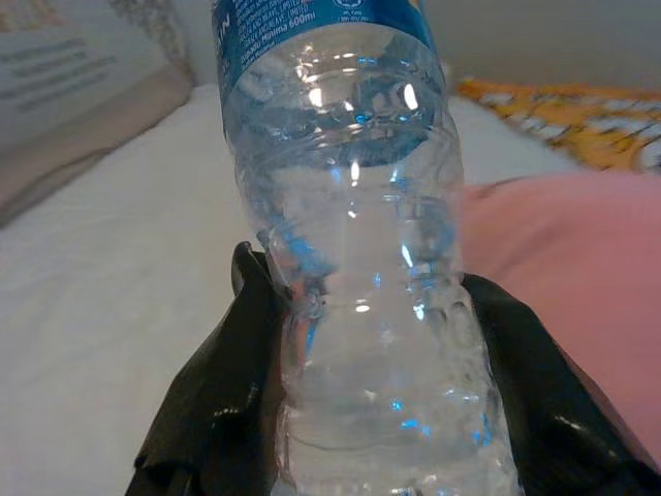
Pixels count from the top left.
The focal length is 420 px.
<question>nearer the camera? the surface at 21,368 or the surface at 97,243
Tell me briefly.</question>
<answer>the surface at 21,368</answer>
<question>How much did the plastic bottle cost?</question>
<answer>Can't tell from the photo</answer>
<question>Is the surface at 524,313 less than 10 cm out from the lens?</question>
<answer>yes</answer>
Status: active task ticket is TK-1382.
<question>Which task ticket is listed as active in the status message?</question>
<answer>The active task ticket is TK-1382.</answer>
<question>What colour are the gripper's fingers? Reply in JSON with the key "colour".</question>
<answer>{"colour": "black"}</answer>
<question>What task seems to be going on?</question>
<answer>Gripping a plastic bottle</answer>
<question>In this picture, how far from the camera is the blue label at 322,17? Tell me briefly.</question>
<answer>8.4 cm.</answer>
